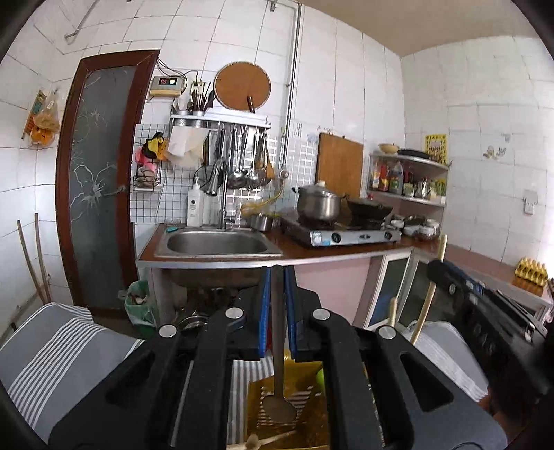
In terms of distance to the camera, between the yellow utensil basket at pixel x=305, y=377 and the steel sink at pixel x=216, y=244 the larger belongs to the steel sink.
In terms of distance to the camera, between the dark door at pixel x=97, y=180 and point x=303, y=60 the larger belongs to point x=303, y=60.
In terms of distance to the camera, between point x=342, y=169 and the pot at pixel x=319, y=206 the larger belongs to point x=342, y=169.
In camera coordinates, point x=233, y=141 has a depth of 1146 mm.
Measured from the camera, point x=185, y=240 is 943 mm away.
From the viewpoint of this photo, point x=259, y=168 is 1247 mm away.
